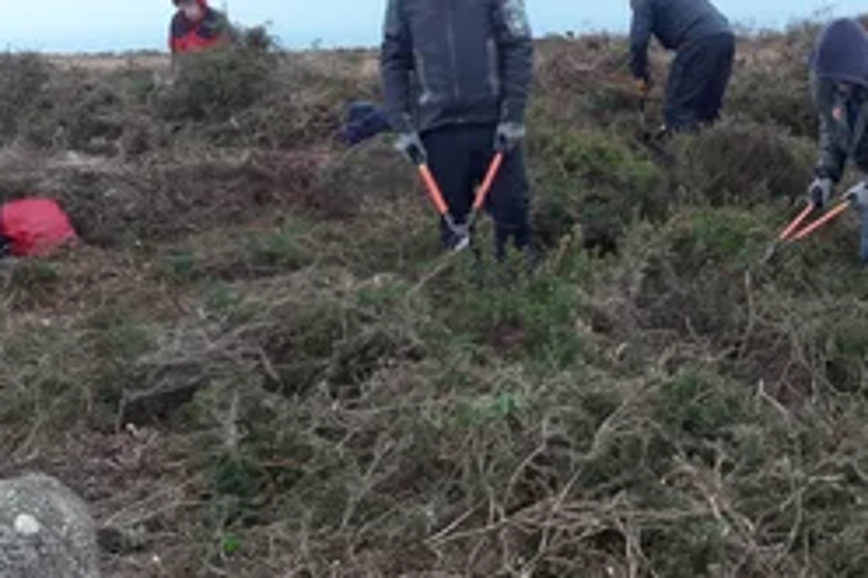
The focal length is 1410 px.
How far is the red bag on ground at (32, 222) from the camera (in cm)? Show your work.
Endpoints: (0, 227), (74, 227)
True span ≈ 37.9 cm
Span in the image = 74 - 0 = 74 px
Depth = focal length * true span / span in the image = 1410 * 37.9 / 74 = 722.1 cm
